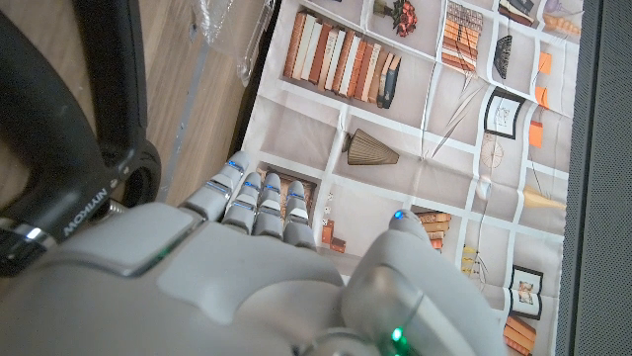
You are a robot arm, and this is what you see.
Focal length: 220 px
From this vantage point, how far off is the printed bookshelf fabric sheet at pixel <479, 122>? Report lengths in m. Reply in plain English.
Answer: 0.545 metres.
